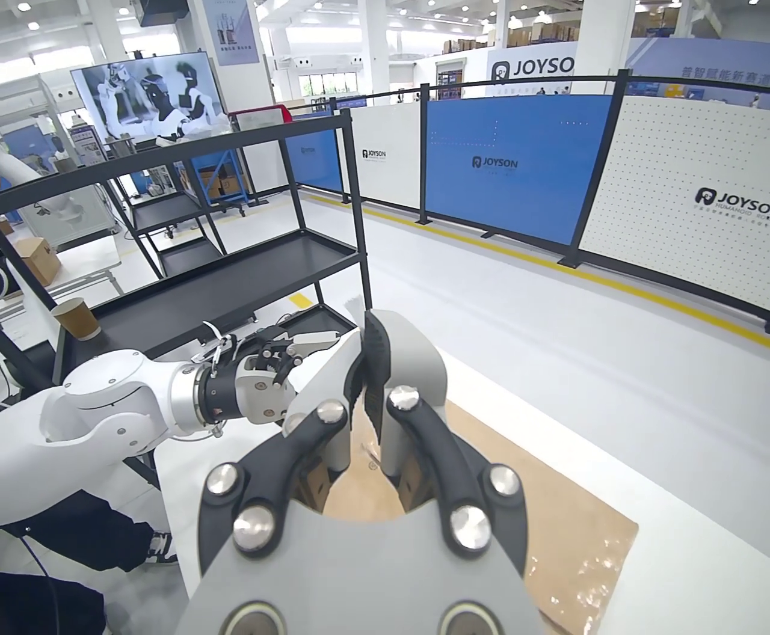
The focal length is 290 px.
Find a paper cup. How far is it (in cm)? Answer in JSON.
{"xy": [76, 318], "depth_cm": 60.8}
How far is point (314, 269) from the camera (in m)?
0.788
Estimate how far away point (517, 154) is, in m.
1.999
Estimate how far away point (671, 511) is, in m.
0.367
